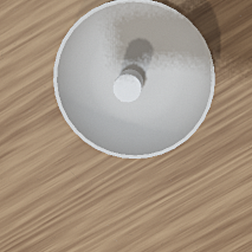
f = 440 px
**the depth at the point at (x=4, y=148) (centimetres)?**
The z-distance from the camera to the point at (x=4, y=148) is 44.6 cm.

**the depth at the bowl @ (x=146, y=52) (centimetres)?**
The z-distance from the camera to the bowl @ (x=146, y=52) is 41.1 cm.

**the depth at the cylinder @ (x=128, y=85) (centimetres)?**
The z-distance from the camera to the cylinder @ (x=128, y=85) is 37.5 cm.

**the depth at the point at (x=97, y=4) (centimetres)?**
The z-distance from the camera to the point at (x=97, y=4) is 40.8 cm.

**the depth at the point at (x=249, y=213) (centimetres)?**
The z-distance from the camera to the point at (x=249, y=213) is 44.4 cm.

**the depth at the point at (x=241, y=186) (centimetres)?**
The z-distance from the camera to the point at (x=241, y=186) is 43.8 cm.

